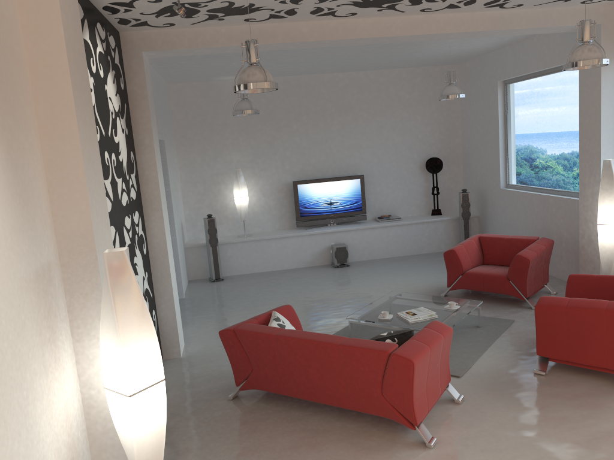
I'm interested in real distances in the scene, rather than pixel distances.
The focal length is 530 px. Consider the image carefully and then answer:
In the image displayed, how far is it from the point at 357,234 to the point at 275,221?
5.26 feet

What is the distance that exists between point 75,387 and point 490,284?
5.29 m

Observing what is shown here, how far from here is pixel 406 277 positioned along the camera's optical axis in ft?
27.9

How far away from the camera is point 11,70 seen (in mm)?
2517

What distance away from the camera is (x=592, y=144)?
253 inches

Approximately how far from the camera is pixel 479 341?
568 centimetres

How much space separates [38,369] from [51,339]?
23 cm

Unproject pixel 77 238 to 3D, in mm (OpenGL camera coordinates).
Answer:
(-1250, -47, -2898)

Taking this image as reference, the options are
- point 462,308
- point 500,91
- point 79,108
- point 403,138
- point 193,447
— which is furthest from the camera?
point 403,138

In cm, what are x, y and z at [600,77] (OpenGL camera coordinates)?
(340, 177, -616)

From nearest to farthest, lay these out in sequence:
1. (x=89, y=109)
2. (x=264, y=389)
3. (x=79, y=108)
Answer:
(x=79, y=108)
(x=89, y=109)
(x=264, y=389)

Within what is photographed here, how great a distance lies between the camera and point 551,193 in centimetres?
786

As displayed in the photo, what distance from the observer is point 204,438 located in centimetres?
421

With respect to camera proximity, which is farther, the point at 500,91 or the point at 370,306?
the point at 500,91

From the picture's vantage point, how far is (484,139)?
956cm

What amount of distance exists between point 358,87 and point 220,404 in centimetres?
703

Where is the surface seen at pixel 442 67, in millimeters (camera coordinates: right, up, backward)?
(2600, 3118, -10223)

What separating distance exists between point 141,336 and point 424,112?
867cm

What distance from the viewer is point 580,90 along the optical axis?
654 cm

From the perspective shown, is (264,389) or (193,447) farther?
(264,389)

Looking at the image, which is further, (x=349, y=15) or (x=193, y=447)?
(x=349, y=15)

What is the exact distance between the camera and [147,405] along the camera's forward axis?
276cm

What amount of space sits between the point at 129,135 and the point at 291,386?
9.60ft
